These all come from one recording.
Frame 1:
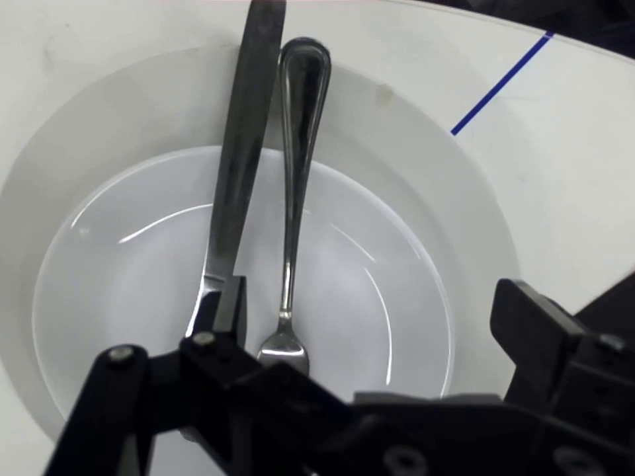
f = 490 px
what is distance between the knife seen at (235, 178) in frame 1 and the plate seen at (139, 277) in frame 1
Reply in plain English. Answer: About 8 centimeters.
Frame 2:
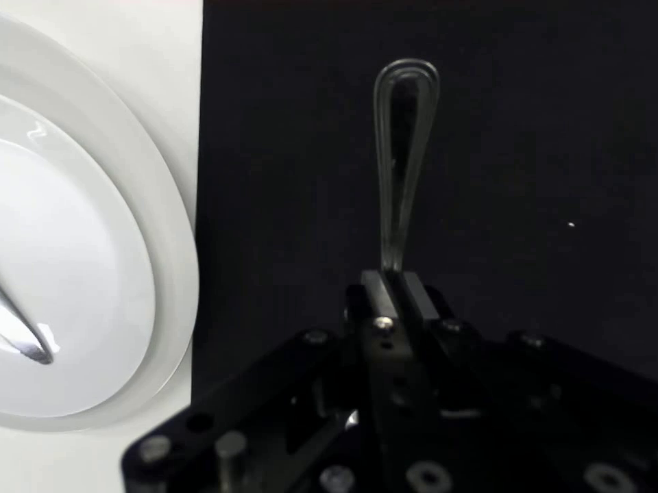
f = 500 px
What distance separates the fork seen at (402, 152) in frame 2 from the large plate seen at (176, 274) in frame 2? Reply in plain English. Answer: Straight line: 14 centimeters.
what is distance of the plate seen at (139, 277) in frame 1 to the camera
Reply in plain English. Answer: Close to 23 centimeters.
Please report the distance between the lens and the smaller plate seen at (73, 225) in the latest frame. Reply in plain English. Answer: I'd estimate 26 centimeters.
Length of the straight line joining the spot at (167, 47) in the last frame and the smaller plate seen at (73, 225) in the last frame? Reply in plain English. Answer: Straight line: 10 centimeters.
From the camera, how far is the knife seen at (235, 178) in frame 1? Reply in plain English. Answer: Looks like 19 centimeters.
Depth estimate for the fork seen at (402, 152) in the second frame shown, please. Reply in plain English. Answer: 17 centimeters.
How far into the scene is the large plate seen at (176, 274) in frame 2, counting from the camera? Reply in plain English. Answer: It's roughly 25 centimeters from the lens.
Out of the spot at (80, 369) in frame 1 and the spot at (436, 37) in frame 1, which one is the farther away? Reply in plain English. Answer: Farther: the spot at (80, 369) in frame 1
